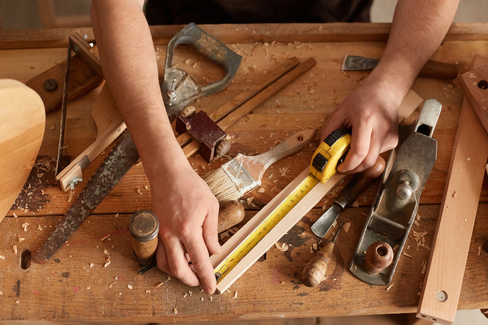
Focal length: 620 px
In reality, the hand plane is 6.4 cm wide.
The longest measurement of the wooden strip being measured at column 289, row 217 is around 40.4 cm.
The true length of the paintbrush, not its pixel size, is 17.9 cm.
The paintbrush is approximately 5.4 cm in width.
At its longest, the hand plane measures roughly 28.6 cm.
